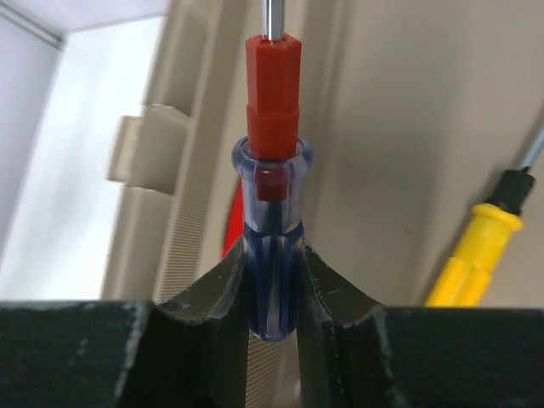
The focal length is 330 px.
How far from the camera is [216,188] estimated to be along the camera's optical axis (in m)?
0.294

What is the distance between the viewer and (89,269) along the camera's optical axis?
0.536 metres

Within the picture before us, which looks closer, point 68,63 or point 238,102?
point 238,102

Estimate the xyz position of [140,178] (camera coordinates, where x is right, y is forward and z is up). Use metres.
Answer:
(-0.158, 0.386, 0.032)

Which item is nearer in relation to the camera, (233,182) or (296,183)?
(296,183)

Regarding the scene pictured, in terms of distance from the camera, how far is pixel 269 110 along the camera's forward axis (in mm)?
80

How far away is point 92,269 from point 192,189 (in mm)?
358

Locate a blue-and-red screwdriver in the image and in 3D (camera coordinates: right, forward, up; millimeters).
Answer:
[272, 212], at (-1, 95, -2)

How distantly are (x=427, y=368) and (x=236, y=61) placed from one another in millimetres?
311

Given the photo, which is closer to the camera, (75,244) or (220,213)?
(220,213)

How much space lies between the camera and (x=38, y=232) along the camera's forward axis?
62.1cm

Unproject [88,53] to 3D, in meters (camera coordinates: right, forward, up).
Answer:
(-0.370, 0.650, 0.301)

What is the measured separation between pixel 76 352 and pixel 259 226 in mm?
70

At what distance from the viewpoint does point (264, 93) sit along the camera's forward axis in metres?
0.078

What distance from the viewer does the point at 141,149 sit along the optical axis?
38.4 cm

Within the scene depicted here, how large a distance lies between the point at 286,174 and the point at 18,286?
2.430 ft

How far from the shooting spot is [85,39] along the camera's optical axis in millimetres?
665

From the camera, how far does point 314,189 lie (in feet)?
0.799
